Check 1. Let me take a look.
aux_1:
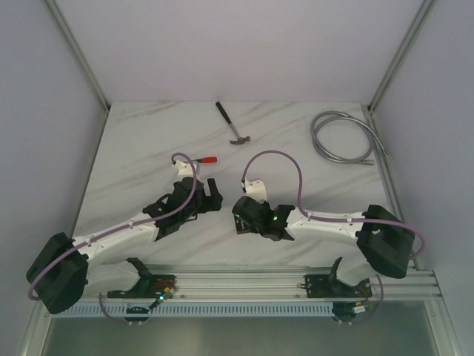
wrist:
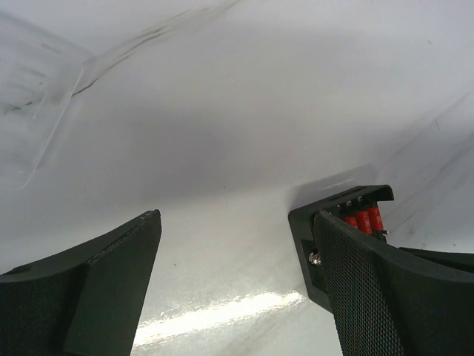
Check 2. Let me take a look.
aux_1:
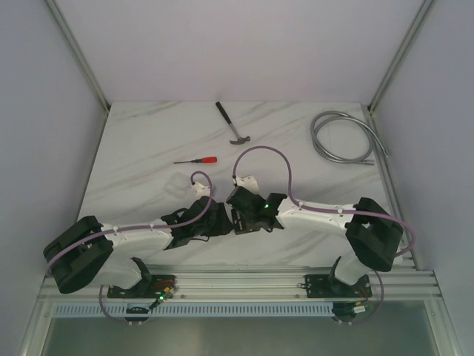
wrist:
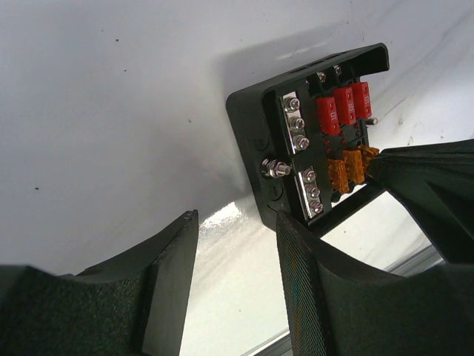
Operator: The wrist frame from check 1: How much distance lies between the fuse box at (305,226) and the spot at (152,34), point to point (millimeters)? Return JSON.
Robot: {"value_mm": 187}
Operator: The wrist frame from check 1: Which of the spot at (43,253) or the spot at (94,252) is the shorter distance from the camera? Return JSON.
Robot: {"value": "spot at (94,252)"}
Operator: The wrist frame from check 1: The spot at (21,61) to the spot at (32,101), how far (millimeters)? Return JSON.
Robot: {"value_mm": 26}
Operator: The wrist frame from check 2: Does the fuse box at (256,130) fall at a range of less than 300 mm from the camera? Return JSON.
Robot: {"value": true}
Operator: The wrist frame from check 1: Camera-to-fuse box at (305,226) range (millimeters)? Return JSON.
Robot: {"value_mm": 226}
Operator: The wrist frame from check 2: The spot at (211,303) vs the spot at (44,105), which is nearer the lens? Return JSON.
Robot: {"value": "spot at (44,105)"}
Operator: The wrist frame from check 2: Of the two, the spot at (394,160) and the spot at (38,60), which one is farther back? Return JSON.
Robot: {"value": "spot at (394,160)"}
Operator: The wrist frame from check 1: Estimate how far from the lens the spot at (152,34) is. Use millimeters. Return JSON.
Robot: {"value_mm": 215}
